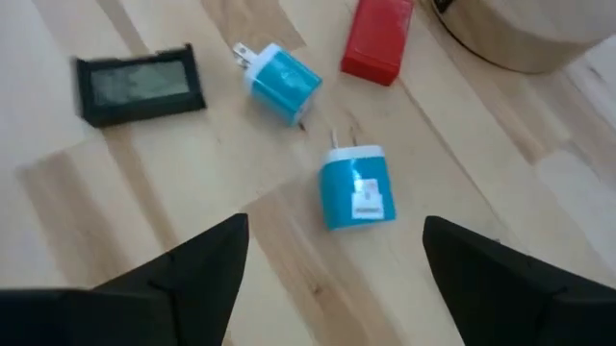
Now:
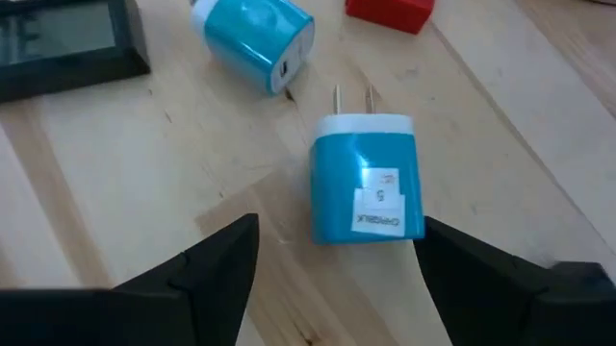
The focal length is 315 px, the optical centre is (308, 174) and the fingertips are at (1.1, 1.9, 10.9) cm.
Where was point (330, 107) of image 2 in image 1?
[329, 142]
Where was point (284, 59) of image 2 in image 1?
[302, 106]
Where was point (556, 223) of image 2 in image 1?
[473, 211]
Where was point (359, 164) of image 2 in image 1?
[353, 178]
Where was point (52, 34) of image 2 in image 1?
[147, 82]
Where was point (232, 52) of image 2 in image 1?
[271, 101]
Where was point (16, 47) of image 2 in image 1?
[123, 90]
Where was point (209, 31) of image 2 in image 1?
[256, 86]
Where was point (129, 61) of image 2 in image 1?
[197, 102]
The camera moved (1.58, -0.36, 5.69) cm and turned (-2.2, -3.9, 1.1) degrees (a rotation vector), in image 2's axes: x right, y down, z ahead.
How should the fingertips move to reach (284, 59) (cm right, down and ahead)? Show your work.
Same point in image 1: (302, 106)
Lens distortion: small
With the camera's turn undone = (302, 106) rotated by (2.2, 3.9, -1.1) degrees = (322, 93)
Shift in x = 322 - 284 = 38 px
Pixels from centre = 322 - 308 = 14 px
Depth = (focal length * move right - pixels from centre * move ahead) / shift = (315 * 1.58 - 14 * 5.69) / 38 = (497.7 - 79.66) / 38 = 418.04 / 38 = 11.0 cm
Right of the camera = (x - centre x) * depth / focal length = (284 - 308) * 11.0 / 315 = -0.8 cm
Down from the camera = (y - centre y) * depth / focal length = (59 - 174) * 11.0 / 315 = -4.0 cm
Offset = (right, down, depth) - fingertips = (-0.8, -4.0, 11.0) - (1.1, 1.9, 10.9) = (-1.9, -5.9, 0.1) cm
Is that point where the fingertips would close? no
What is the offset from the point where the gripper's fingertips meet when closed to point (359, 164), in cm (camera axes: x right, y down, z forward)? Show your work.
Same point in image 1: (353, 178)
Lens distortion: small
With the camera's turn undone = (353, 178) rotated by (2.2, 3.9, -1.1) degrees = (375, 165)
Shift in x = 375 - 359 = 16 px
Pixels from centre = 375 - 308 = 67 px
Depth = (focal length * move right - pixels from centre * move ahead) / shift = (315 * 1.58 - 67 * 5.69) / 16 = (497.7 - 381.23) / 16 = 116.47 / 16 = 7.3 cm
Right of the camera = (x - centre x) * depth / focal length = (359 - 308) * 7.3 / 315 = 1.2 cm
Down from the camera = (y - centre y) * depth / focal length = (164 - 174) * 7.3 / 315 = -0.2 cm
Offset = (right, down, depth) - fingertips = (1.2, -0.2, 7.3) - (1.1, 1.9, 10.9) = (0.1, -2.1, -3.6) cm
Is that point where the fingertips would close? no
